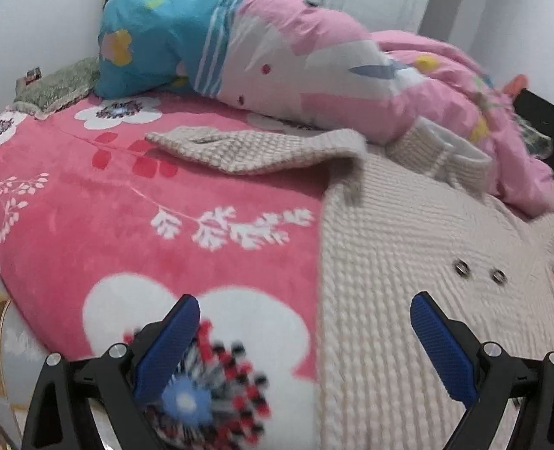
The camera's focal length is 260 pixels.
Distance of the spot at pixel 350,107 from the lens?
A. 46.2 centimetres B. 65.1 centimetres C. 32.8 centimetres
A. 46.2 centimetres
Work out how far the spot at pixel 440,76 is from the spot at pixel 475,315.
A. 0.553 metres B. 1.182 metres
A. 0.553 metres
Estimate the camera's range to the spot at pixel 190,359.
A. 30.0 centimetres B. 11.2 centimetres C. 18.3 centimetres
C. 18.3 centimetres
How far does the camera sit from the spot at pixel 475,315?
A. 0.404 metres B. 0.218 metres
B. 0.218 metres
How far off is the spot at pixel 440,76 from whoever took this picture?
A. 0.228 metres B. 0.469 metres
B. 0.469 metres
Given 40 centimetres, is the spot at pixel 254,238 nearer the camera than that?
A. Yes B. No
A. Yes
